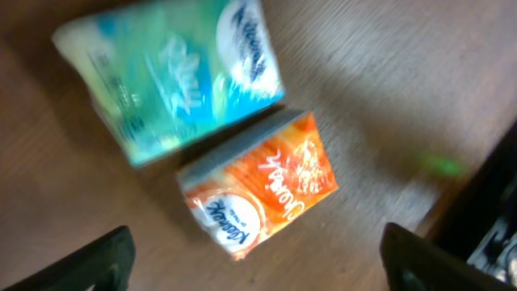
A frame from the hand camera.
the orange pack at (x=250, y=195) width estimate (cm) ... 7.3
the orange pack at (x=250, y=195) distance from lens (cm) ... 12.6
